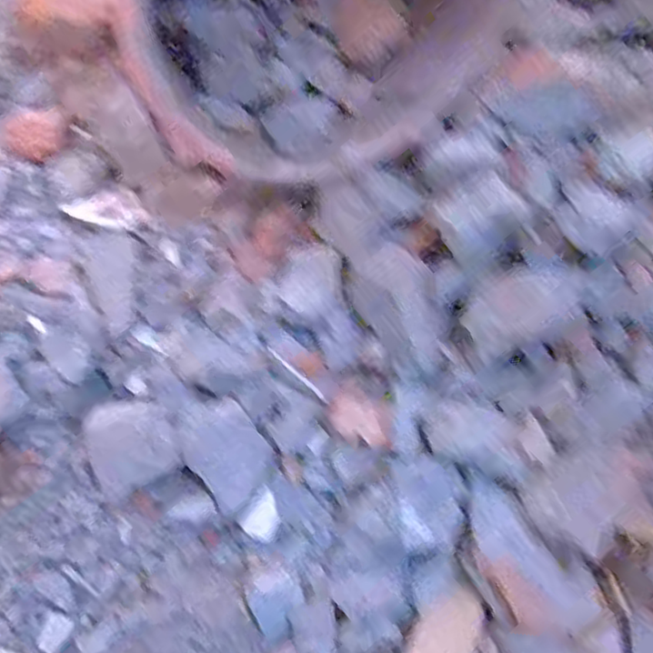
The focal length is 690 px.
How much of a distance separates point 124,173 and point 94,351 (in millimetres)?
140

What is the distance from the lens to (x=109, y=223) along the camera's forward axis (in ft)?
1.687

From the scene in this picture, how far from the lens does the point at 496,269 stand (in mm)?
441

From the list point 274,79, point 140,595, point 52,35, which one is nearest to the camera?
point 274,79

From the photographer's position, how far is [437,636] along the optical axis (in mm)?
454

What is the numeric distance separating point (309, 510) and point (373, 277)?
0.166m

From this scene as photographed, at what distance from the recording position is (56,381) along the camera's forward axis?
1.601 ft

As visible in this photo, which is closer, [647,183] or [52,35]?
[647,183]

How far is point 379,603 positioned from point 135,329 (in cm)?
25.3

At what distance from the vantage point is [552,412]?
1.484 ft

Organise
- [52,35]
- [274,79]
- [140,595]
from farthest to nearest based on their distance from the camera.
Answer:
[52,35], [140,595], [274,79]

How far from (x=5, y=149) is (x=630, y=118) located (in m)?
0.462

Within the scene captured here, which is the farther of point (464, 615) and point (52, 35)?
point (52, 35)

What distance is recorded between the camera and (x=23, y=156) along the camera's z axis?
0.534 metres

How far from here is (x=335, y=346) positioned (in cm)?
46.3

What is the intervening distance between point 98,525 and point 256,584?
0.120 metres

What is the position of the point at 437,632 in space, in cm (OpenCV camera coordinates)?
(7.4, 20.3, 45.4)

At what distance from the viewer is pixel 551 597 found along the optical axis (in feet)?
1.444

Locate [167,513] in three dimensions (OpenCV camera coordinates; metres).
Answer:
(-0.112, 0.132, 0.483)

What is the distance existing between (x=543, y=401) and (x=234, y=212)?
25.4 cm

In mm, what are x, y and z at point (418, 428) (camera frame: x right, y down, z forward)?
(62, 68, 457)

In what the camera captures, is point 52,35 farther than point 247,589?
Yes

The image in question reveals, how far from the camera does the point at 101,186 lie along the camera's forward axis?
0.524 m
